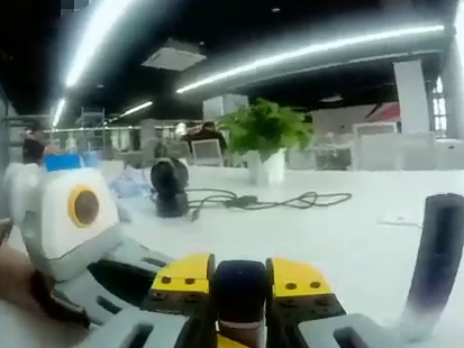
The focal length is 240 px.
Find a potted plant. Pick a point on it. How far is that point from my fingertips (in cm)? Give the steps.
Where the fingertips would meet: pixel (270, 240), depth ≈ 12.8 cm
Potted plant: pixel (262, 129), depth ≈ 84.7 cm
Forward = object depth - fingertip depth = 84.7 - 12.8 = 71.9 cm
Right of the fingertips ≈ 3.2 cm
Down from the fingertips ≈ -10.2 cm
Straight-line distance = √(forward² + right² + down²) = √(71.9² + 3.2² + (-10.2)²) = 72.7 cm
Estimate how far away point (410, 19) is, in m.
2.759
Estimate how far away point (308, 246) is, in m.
0.342
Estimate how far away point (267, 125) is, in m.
0.842
